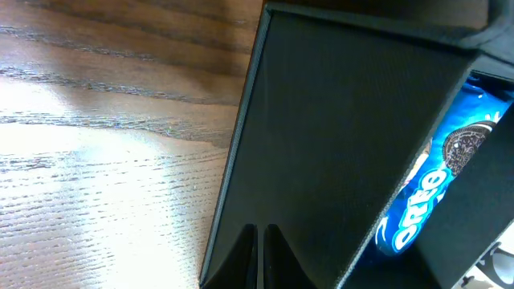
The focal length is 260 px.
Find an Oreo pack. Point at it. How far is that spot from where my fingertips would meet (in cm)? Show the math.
Where the fingertips would meet: at (256, 237), depth ≈ 9.5 cm
Oreo pack: at (477, 108), depth ≈ 15.9 cm
Forward = object depth − fingertip depth = 15.9 − 9.5 = 6.4 cm
Right of the fingertips ≈ 13.6 cm
Down from the fingertips ≈ -5.6 cm
Total distance = √(forward² + right² + down²) = √(6.4² + 13.6² + (-5.6)²) = 16.0 cm
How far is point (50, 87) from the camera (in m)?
0.088
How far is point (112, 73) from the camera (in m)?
0.094
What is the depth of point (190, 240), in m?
0.158
